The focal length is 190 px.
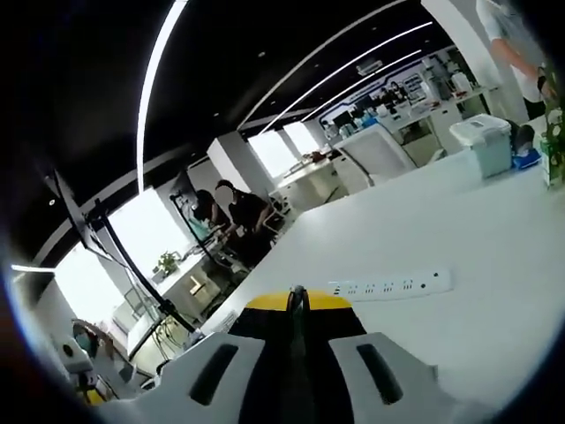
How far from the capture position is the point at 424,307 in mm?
214

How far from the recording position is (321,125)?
5.884m

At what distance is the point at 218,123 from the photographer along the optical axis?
3.581 m

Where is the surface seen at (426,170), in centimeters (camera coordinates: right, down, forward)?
(53.2, -13.9, 59.5)

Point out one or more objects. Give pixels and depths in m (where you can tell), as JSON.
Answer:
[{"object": "lidded white box", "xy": [481, 141]}, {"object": "white power strip", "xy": [388, 286], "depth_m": 0.310}, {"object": "plant", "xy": [554, 149]}]

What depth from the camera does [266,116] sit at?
4913mm

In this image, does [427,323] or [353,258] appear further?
[353,258]

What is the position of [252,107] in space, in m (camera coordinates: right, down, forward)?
(-0.928, -2.283, 3.838)

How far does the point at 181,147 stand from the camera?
11.320 ft

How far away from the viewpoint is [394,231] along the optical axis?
17.71 inches

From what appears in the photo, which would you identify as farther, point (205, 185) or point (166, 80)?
point (205, 185)

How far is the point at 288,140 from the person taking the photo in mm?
5577

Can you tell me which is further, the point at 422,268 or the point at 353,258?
the point at 353,258

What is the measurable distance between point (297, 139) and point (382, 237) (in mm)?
5520

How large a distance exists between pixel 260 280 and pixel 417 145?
128.66 inches

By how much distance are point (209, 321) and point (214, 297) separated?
247.5cm

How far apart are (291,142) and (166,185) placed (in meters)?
3.869

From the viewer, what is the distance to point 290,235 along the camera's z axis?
917 millimetres
